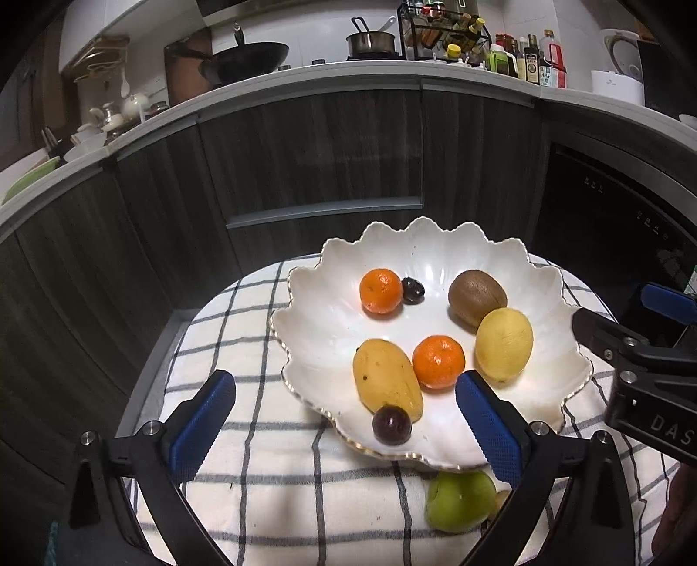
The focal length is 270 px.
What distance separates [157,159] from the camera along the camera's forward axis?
22.93 inches

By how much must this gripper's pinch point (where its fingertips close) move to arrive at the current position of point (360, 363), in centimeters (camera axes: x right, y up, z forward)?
(1.2, -1.8, 7.5)

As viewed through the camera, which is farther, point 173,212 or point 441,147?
point 173,212

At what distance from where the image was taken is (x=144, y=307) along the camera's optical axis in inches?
31.25

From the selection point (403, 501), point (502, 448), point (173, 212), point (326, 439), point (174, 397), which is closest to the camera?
point (502, 448)

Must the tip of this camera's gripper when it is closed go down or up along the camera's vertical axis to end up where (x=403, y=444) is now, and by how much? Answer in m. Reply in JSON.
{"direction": "down", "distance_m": 0.065}

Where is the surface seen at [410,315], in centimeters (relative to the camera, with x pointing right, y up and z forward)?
(7.1, -2.1, 28.7)

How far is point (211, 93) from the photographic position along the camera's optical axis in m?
0.47

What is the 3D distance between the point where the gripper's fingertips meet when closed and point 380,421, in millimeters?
63

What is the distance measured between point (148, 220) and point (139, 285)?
24.0 cm

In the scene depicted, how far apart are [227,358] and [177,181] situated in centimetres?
67.3

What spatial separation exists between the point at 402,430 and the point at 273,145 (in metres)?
0.70

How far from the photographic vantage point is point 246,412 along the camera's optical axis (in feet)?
0.71

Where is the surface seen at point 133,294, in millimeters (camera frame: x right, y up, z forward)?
(-751, 5, 730)

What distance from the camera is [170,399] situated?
0.23m

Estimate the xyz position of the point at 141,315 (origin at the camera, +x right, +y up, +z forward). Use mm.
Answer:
(-744, -73, 769)

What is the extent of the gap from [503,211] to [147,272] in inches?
49.86

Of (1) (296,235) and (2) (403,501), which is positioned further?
(1) (296,235)

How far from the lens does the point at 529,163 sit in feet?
1.97

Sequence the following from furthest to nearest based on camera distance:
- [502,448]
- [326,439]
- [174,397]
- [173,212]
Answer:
[173,212], [174,397], [326,439], [502,448]

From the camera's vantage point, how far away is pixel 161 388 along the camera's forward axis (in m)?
0.78

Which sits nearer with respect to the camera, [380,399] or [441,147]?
[380,399]

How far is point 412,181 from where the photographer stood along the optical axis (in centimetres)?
67.9

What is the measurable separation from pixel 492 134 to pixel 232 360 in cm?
80.2

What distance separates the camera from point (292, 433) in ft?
0.66

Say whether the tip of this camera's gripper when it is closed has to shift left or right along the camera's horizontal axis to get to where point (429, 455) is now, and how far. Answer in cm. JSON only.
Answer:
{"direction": "right", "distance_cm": 5.2}

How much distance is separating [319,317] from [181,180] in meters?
0.70
